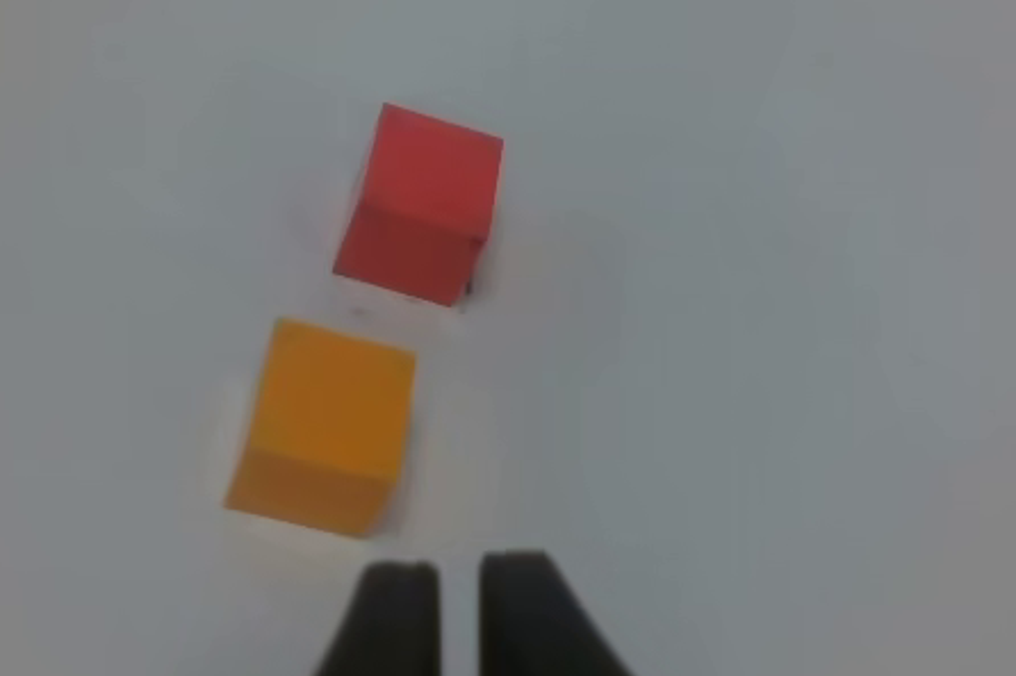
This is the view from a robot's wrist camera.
Which of the small orange matte cube at (333, 404) or the red block at (420, 231) has the larger y coordinate if y increases downward in the image?
the small orange matte cube
After applying np.flipud to the image, which would appear higher, the red block at (420, 231) or the small orange matte cube at (333, 404)?
the small orange matte cube
